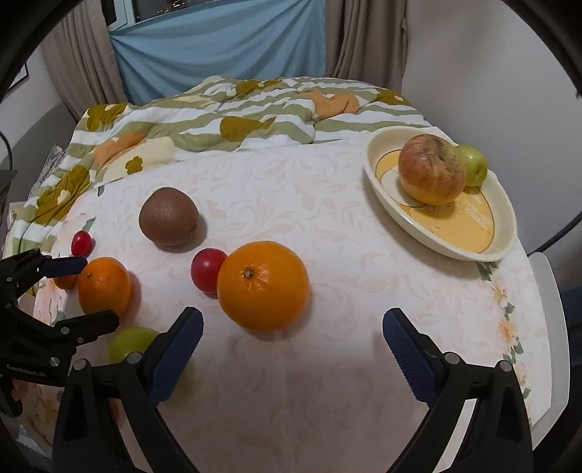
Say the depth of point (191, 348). Roughly 9 cm.
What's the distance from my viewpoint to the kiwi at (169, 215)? Looks like 17 cm.
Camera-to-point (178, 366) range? 8 cm, roughly.
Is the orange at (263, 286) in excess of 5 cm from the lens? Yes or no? yes
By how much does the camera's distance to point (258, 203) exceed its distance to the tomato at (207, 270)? I'd say 6 cm.
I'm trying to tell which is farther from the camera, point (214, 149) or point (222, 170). Point (214, 149) is further away.
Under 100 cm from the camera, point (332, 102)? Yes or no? yes
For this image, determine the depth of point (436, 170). That's 15 cm.
